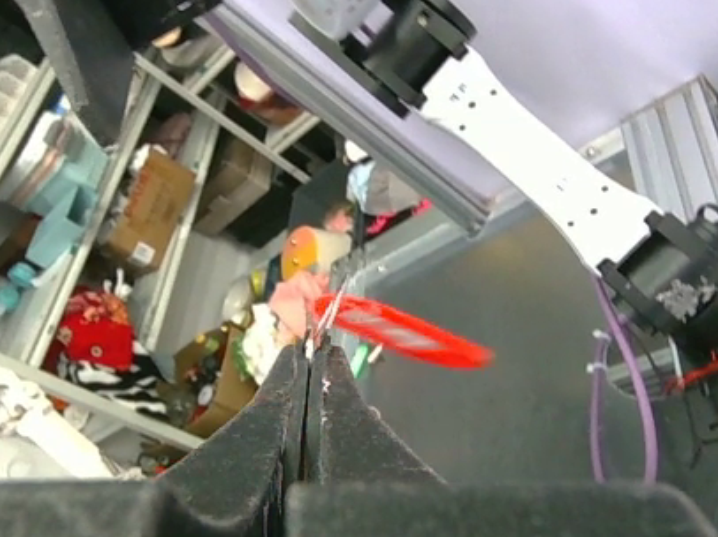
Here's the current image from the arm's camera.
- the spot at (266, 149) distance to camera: 2.715 meters
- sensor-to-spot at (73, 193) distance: 2.120 meters
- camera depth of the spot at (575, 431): 0.642 meters
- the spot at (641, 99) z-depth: 0.768 meters
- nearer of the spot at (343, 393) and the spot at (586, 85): the spot at (343, 393)
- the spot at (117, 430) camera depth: 2.067 meters
